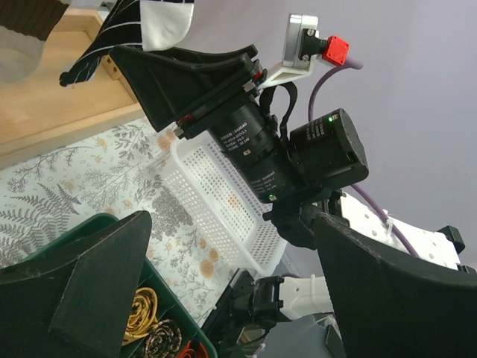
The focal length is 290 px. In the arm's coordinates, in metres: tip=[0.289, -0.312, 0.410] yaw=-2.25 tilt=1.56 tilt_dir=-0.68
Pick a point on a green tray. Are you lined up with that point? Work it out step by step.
Green tray: at (171, 309)
Going straight down, the gripper lands at: (5, 331)
Gap right in the picture ~ 0.188 m
Gap up in the picture ~ 0.052 m
Picture right, in the arm's axes = (cos(yaw), sin(yaw)) = (cos(-2.25), sin(-2.25)) = (-0.628, -0.778)
Picture up, in the arm's axes = (-sin(yaw), cos(yaw)) = (0.778, -0.628)
Move = gap right * picture right + gap up * picture up = 0.188 * (-0.628, -0.778) + 0.052 * (0.778, -0.628) = (-0.078, -0.179) m
New position = tip + move = (0.289, -0.312) + (-0.078, -0.179) = (0.211, -0.491) m
Distance to move = sqrt((-0.078)**2 + (-0.179)**2) = 0.195 m
Lined up (within 0.02 m)? 0.195 >= 0.02, so no
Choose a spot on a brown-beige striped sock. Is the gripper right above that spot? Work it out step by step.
Brown-beige striped sock: at (27, 20)
Going straight down, the gripper lands at: (5, 331)
Gap right in the picture ~ -0.139 m (measured in the arm's xy plane; from this camera angle, the point appears right of the landing spot)
Gap up in the picture ~ 0.188 m
Picture right, in the arm's axes = (cos(yaw), sin(yaw)) = (cos(-2.25), sin(-2.25)) = (-0.628, -0.778)
Picture up, in the arm's axes = (-sin(yaw), cos(yaw)) = (0.778, -0.628)
Move = gap right * picture right + gap up * picture up = -0.139 * (-0.628, -0.778) + 0.188 * (0.778, -0.628) = (0.234, -0.010) m
New position = tip + move = (0.289, -0.312) + (0.234, -0.010) = (0.523, -0.322) m
Distance to move = sqrt(0.234**2 + (-0.010)**2) = 0.234 m
Lined up (within 0.02 m)? 0.234 >= 0.02, so no
